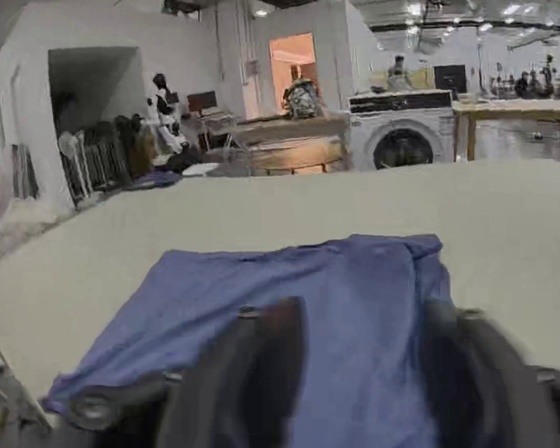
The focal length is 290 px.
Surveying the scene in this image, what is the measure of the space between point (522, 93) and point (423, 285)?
8.689 metres

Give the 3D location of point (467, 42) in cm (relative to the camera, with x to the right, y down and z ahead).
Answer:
(505.0, -508.9, 565.3)

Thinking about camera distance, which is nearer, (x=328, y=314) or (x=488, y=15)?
(x=328, y=314)

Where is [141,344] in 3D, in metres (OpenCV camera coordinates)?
(-0.249, 0.211, 0.450)

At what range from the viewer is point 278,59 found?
6.373 metres

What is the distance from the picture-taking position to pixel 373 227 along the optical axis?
669 mm

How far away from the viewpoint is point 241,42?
5748 millimetres

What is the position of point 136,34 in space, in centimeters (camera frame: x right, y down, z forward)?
(-295.8, -327.2, 428.4)

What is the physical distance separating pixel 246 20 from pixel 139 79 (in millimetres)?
2991

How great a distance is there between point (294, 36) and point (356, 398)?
23.461ft

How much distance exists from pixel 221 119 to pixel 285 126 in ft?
14.549

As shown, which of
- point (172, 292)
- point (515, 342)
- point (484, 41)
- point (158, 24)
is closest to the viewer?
point (515, 342)

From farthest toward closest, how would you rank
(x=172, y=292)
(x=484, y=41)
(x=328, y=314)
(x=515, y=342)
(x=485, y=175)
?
(x=484, y=41) → (x=485, y=175) → (x=172, y=292) → (x=328, y=314) → (x=515, y=342)

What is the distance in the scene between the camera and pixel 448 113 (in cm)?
127.6

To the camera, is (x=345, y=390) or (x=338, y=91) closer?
(x=345, y=390)

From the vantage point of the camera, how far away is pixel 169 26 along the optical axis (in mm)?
4867

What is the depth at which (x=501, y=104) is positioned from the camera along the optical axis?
1.273 metres

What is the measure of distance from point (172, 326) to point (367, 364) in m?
0.332

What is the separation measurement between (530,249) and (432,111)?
1.168m

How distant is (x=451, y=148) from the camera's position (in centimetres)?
136.1

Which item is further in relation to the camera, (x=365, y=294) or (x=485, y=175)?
(x=485, y=175)

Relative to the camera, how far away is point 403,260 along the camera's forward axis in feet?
1.498

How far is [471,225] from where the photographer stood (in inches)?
21.95
